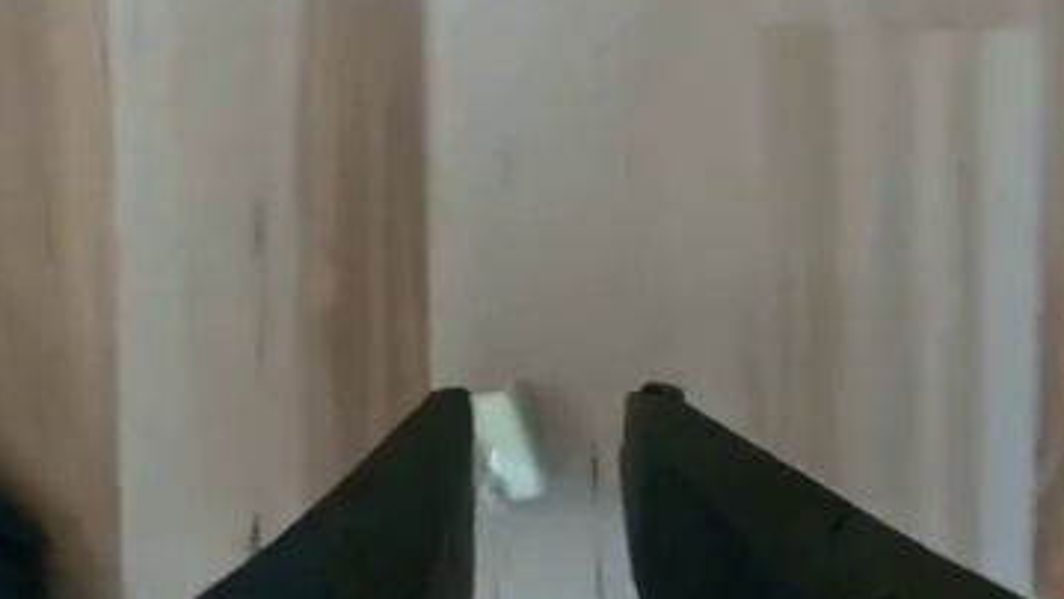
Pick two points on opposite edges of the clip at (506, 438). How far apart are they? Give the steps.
Physical size ~ 1.6 cm
Opposite edges: (499, 388), (517, 502)
Apparent size = sqrt((517 - 499)**2 + (502 - 388)**2) = 115 px
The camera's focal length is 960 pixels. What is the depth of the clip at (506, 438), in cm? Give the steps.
Depth = focal length * physical size / apparent size = 960 * 1.6 / 115 = 13.4 cm
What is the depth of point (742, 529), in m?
0.072
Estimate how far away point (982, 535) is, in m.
0.138
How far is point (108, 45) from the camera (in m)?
0.131
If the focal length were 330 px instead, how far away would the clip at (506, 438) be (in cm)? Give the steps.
Depth = focal length * physical size / apparent size = 330 * 1.6 / 115 = 4.6 cm
